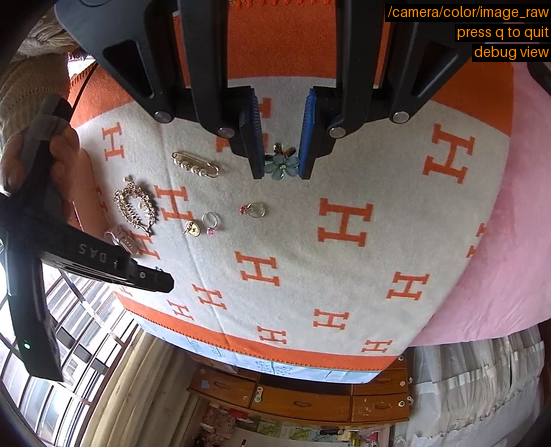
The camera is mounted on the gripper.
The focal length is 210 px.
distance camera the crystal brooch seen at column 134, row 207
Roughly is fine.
The crystal brooch seen at column 134, row 207 sits about 0.22m away.
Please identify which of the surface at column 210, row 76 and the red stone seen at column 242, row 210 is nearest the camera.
The surface at column 210, row 76 is nearer.
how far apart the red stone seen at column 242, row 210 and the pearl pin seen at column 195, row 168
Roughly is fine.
They're about 0.06m apart.
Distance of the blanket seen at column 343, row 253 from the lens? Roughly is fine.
I'd say 0.20m.
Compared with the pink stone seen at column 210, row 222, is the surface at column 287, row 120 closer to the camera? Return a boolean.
true
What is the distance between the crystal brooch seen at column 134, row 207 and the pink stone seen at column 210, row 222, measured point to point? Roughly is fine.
Close to 0.12m.
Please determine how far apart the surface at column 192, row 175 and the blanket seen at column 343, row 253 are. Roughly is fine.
About 0.16m.
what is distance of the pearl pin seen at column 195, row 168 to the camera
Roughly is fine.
About 0.18m from the camera.
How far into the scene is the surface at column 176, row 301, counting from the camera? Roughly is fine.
Around 0.32m.
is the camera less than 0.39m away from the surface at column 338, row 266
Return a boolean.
true
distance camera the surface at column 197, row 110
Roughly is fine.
About 0.06m from the camera.
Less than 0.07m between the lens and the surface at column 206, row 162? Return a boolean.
false
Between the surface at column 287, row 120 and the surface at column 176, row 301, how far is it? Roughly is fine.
Just about 0.33m.
